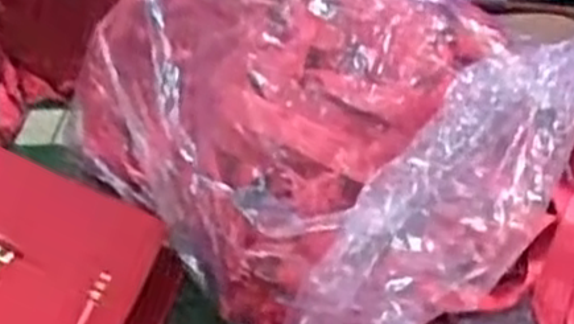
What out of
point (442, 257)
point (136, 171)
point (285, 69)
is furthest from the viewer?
point (136, 171)

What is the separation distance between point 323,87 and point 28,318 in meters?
0.209

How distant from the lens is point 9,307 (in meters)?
0.534

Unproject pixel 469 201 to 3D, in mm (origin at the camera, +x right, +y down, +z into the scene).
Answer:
(99, 22, 506)

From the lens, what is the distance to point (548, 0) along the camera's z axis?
2.439 ft

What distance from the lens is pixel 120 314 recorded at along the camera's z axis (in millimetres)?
547

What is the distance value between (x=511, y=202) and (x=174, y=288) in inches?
8.01

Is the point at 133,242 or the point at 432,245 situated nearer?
the point at 432,245

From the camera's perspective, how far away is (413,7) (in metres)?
0.574

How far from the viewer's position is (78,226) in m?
0.568

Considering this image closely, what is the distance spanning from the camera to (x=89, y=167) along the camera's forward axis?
638 mm

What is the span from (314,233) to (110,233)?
132mm

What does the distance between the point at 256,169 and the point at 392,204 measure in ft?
0.287

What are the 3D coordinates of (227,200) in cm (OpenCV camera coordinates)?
(-3.2, 2.1, 51.9)

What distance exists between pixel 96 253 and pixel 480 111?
0.778ft

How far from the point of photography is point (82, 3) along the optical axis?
0.760 metres

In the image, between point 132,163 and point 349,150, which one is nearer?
point 349,150

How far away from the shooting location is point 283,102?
1.802 feet

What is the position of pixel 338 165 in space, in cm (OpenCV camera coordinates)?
(3.0, 0.2, 53.7)

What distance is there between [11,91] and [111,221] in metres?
0.252

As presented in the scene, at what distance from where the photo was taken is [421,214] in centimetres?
49.4

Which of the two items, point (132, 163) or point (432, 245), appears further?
point (132, 163)

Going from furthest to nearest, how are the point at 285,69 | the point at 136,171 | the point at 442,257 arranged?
the point at 136,171
the point at 285,69
the point at 442,257
